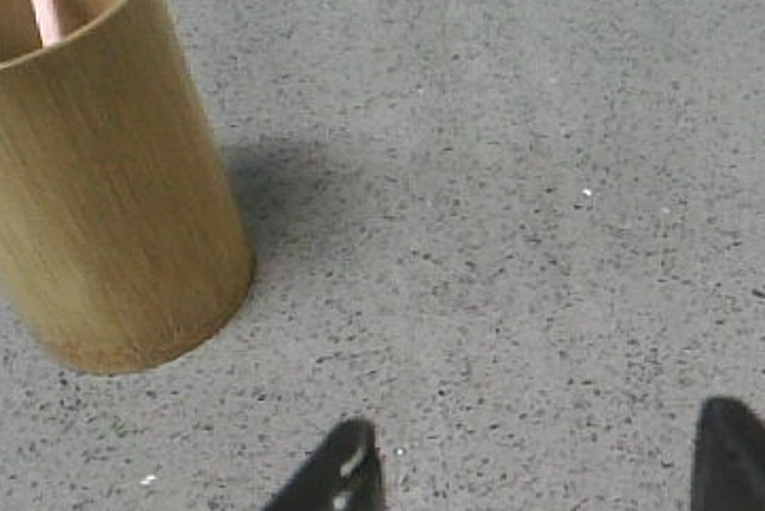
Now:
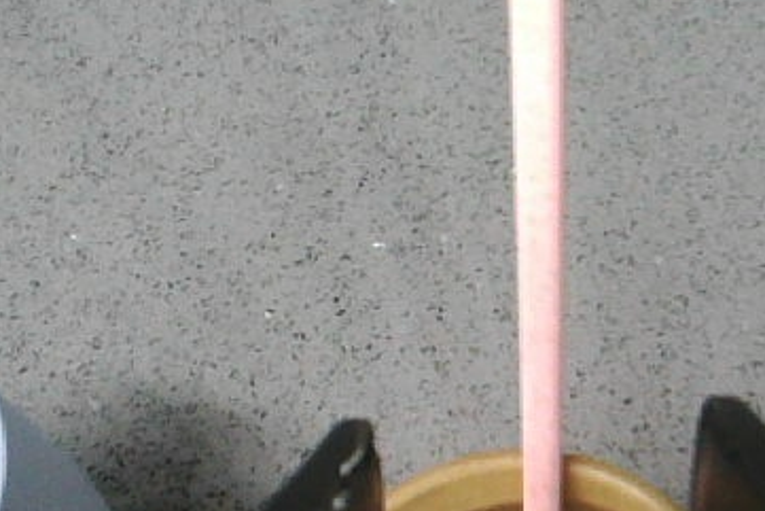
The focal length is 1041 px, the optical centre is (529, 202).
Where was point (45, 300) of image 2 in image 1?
out of view
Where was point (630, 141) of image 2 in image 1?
out of view
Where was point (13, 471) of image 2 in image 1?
out of view
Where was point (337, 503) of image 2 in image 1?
on the gripper
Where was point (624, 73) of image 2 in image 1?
out of view
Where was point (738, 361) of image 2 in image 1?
[270, 81]
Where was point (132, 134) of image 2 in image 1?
out of view
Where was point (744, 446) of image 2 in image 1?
on the gripper
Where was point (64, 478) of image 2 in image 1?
out of view
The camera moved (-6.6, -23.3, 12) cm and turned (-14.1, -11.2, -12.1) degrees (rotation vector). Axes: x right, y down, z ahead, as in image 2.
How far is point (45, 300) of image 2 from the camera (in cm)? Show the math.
Match in image 1: out of view, so can't triangulate
Estimated depth ~ 36.2 cm
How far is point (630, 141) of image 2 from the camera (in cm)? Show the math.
Match in image 1: out of view, so can't triangulate
Estimated depth ~ 38.1 cm
